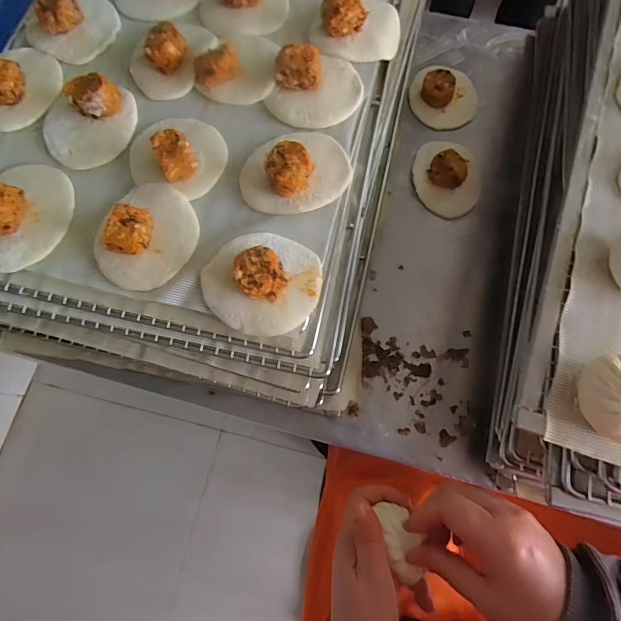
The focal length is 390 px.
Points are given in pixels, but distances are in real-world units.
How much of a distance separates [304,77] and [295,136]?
5.5 centimetres

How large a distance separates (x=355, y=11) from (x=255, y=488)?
1133 mm

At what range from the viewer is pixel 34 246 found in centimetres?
34.8

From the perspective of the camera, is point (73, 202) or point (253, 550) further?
point (253, 550)

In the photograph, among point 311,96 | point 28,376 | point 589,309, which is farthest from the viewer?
point 28,376

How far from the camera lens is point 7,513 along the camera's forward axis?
1123mm

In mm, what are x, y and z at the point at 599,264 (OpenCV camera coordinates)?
(226, -36, 308)

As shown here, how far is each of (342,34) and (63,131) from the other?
0.965ft

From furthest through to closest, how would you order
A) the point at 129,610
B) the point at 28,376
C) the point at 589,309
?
the point at 28,376 > the point at 129,610 > the point at 589,309

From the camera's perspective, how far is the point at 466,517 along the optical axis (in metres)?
0.266

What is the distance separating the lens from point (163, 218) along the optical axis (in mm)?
353

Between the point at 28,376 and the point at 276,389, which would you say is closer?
the point at 276,389

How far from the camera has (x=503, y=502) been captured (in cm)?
27.2

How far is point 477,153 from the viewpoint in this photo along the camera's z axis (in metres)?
0.500

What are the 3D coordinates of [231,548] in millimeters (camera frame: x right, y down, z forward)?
(-221, 668, 1106)

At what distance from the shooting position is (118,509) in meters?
1.157

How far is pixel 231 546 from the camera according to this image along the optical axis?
110.7cm

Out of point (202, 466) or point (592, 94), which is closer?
point (592, 94)

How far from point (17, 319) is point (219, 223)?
0.212m

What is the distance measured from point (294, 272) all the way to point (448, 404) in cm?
21.5

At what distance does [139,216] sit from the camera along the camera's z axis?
0.328 m

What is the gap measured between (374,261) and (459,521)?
27.6cm

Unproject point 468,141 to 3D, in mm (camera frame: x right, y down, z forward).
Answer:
(201, -214, 500)
